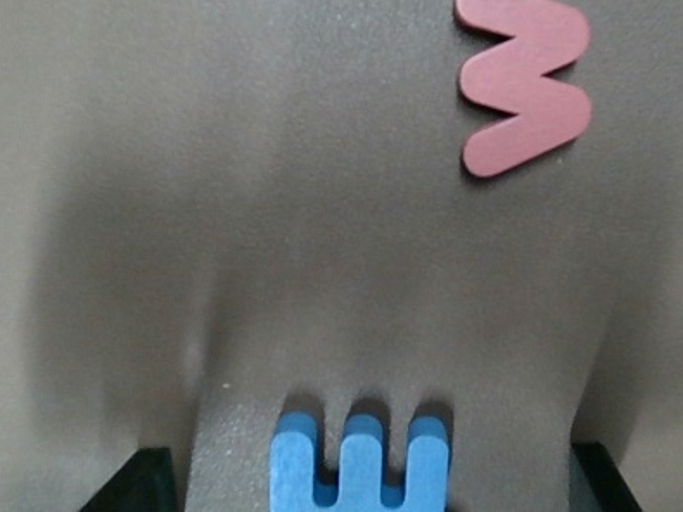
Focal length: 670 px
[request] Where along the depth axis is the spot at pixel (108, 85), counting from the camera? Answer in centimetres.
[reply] 13.2 centimeters
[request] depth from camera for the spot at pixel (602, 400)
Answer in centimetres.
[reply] 14.0 centimeters
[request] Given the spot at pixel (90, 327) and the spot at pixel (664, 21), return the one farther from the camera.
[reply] the spot at pixel (90, 327)
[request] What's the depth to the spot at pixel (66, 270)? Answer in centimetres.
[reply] 14.2 centimeters
